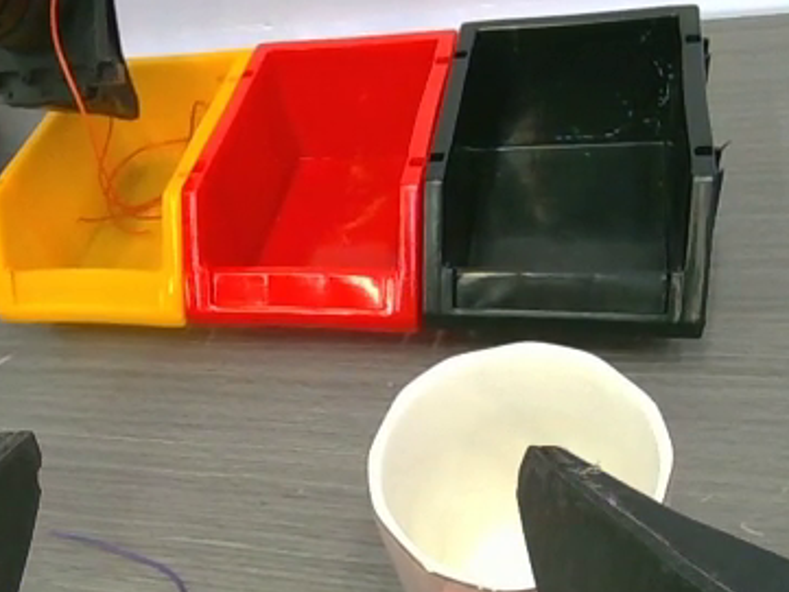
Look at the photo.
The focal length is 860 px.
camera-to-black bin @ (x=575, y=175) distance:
18.9 inches
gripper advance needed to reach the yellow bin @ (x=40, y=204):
12.2 inches
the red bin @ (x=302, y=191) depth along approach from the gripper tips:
13.4 inches
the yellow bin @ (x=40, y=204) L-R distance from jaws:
5.7 inches left
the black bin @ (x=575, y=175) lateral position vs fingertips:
6.4 inches right
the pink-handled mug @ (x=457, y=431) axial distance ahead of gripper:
3.0 inches
